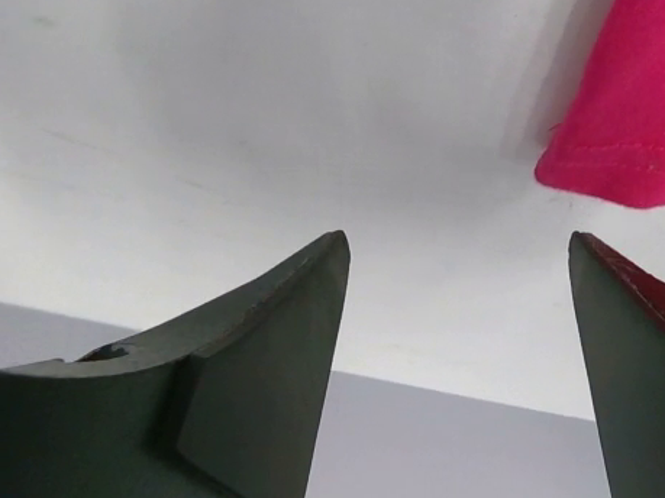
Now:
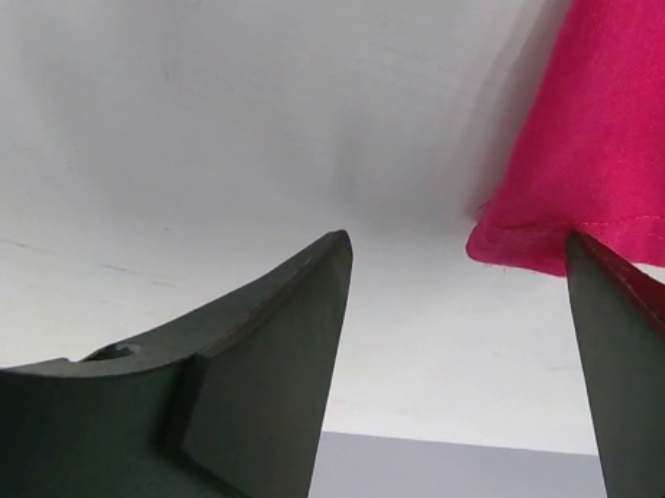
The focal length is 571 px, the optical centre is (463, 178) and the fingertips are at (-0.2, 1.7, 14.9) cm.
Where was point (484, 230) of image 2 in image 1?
[553, 155]
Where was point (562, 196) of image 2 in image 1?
[637, 116]
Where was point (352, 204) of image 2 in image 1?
[414, 130]
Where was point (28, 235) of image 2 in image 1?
[112, 144]
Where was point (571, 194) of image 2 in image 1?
[646, 115]
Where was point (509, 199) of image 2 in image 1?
[580, 120]
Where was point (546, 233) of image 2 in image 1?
[617, 159]
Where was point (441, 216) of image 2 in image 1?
[511, 136]
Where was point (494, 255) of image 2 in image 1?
[564, 181]
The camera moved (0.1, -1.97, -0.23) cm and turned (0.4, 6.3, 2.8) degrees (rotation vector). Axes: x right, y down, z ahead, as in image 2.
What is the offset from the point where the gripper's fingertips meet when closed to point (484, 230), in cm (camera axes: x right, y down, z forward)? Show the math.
Same point in image 1: (553, 155)
Lens distortion: small
Without the rotation = (553, 155) rotated by (-0.4, -6.3, -2.8) degrees = (488, 156)
Disparity in y = 156 - 230 = -74 px
Pixels from centre = 156 - 178 = -22 px
Depth = (focal length * move down - pixels from centre * move ahead) / disparity = (571 * (-1.97) - (-22) * (-0.23)) / (-74) = (-1124.87 - 5.06) / (-74) = -1129.93 / (-74) = 15.3 cm
Right of the camera = (x - centre x) * depth / focal length = (484 - 463) * 15.3 / 571 = 0.6 cm
Down from the camera = (y - centre y) * depth / focal length = (230 - 178) * 15.3 / 571 = 1.4 cm
From the fingertips = (right, down, depth) - fingertips = (0.6, 1.4, 15.3) - (-0.2, 1.7, 14.9) = (0.8, -0.3, 0.4) cm
Between the fingers? yes
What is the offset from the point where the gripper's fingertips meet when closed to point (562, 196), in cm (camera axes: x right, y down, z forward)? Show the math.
Same point in image 1: (637, 116)
Lens distortion: small
Without the rotation = (637, 116) rotated by (-0.4, -6.3, -2.8) degrees = (567, 115)
Disparity in y = 115 - 196 = -81 px
Pixels from centre = 115 - 178 = -63 px
Depth = (focal length * move down - pixels from centre * move ahead) / disparity = (571 * (-1.97) - (-63) * (-0.23)) / (-81) = (-1124.87 - 14.49) / (-81) = -1139.36 / (-81) = 14.1 cm
Right of the camera = (x - centre x) * depth / focal length = (562 - 463) * 14.1 / 571 = 2.4 cm
Down from the camera = (y - centre y) * depth / focal length = (196 - 178) * 14.1 / 571 = 0.4 cm
From the fingertips = (right, down, depth) - fingertips = (2.4, 0.4, 14.1) - (-0.2, 1.7, 14.9) = (2.6, -1.3, -0.8) cm
Between the fingers? maybe
